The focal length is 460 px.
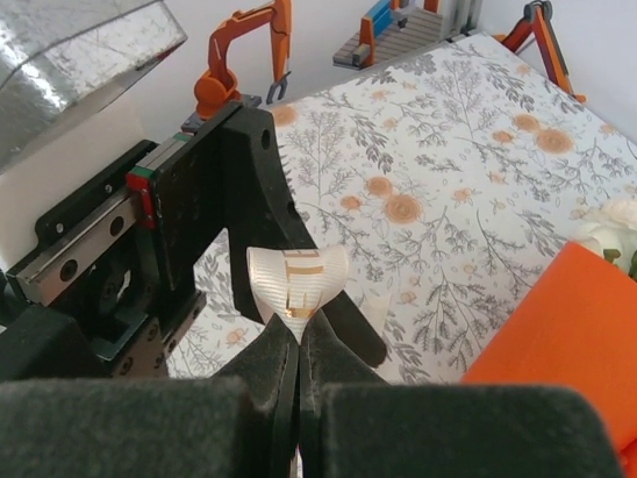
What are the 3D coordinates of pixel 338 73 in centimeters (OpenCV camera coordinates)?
(3.1, -25.4, 71.2)

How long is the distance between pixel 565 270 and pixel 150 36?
1.142 feet

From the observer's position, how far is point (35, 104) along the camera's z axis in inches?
3.40

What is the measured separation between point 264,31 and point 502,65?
0.32 m

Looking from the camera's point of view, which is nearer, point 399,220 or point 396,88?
point 399,220

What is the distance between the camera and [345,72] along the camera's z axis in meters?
0.72

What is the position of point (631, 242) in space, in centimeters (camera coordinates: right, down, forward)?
(25.0, 0.3, 36.8)

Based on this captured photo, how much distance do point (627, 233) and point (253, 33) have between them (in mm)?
486

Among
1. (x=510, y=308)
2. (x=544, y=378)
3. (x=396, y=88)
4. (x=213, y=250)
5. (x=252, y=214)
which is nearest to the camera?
(x=252, y=214)

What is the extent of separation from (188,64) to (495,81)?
0.40 meters

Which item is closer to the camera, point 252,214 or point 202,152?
point 202,152

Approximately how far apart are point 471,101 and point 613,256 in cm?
30.7

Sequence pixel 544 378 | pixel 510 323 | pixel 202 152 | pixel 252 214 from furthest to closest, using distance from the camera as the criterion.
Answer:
pixel 510 323
pixel 544 378
pixel 252 214
pixel 202 152

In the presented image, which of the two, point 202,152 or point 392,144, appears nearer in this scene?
point 202,152

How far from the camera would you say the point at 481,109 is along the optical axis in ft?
1.90

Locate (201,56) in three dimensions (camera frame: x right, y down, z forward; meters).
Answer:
(-0.152, -0.237, 0.594)

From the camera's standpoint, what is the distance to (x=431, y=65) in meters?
0.64

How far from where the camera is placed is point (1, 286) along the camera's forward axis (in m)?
0.14

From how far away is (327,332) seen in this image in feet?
0.36

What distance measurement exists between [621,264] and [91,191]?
1.238ft

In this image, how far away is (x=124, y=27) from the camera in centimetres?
9.3

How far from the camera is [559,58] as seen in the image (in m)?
0.60

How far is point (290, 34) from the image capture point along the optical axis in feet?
2.06
